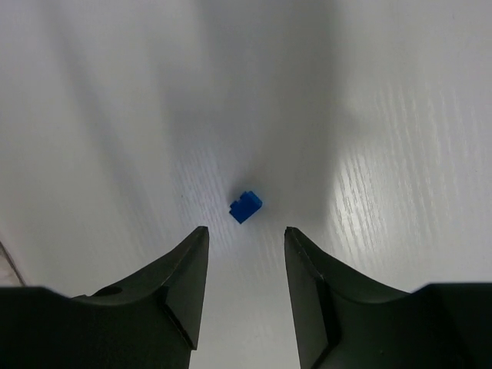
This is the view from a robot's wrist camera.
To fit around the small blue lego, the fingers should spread 1.0cm.
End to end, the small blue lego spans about 1.8cm.
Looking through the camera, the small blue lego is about 16.2cm away.
